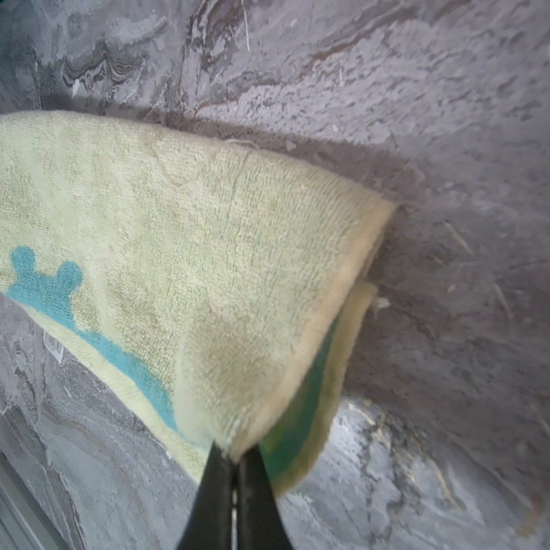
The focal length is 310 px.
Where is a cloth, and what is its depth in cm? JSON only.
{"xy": [184, 253], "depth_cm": 13.7}
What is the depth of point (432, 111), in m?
0.097
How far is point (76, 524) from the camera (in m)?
0.240
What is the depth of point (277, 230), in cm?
10.9
